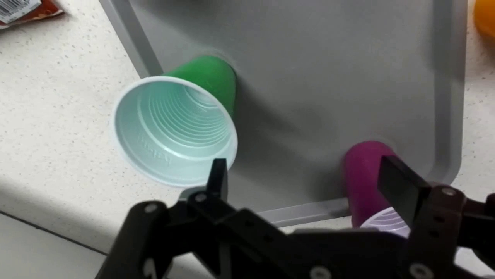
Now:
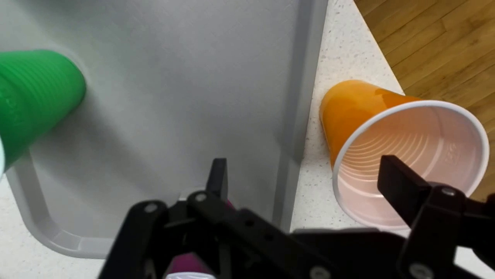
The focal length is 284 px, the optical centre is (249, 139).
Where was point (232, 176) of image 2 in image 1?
[385, 119]
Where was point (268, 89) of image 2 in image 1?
[411, 16]
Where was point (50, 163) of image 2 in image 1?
hidden
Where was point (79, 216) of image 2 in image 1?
[249, 194]
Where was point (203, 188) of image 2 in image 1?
[357, 139]
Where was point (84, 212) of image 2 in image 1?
[253, 190]
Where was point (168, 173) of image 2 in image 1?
[320, 134]
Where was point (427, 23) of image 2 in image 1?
out of view
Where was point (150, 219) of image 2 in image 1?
on the gripper
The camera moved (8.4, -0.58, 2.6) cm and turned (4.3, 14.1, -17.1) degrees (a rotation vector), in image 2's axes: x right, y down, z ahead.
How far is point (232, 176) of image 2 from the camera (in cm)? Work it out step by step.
Same point in image 1: (385, 119)
Lens distortion: small
Corrected for the turn = (385, 119) rotated by (-4.3, -14.1, 17.1) degrees = (305, 169)
Shift in x = 305 − 232 = 73 px
Pixels from centre = 305 − 249 = 56 px
Depth = (focal length × move right − pixels from centre × move ahead) ÷ shift = (284 × 8.4 − 56 × 2.6) ÷ 73 = (2385.6 − 145.6) ÷ 73 = 2240 ÷ 73 = 30.7 cm
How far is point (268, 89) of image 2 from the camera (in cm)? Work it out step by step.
Same point in image 1: (411, 16)
Lens distortion: small
Corrected for the turn = (411, 16) rotated by (-4.3, -14.1, 17.1) degrees = (348, 88)
Shift in x = 348 − 268 = 80 px
Pixels from centre = 348 − 249 = 99 px
Depth = (focal length × move right − pixels from centre × move ahead) ÷ shift = (284 × 8.4 − 99 × 2.6) ÷ 80 = (2385.6 − 257.4) ÷ 80 = 2128.2 ÷ 80 = 26.6 cm
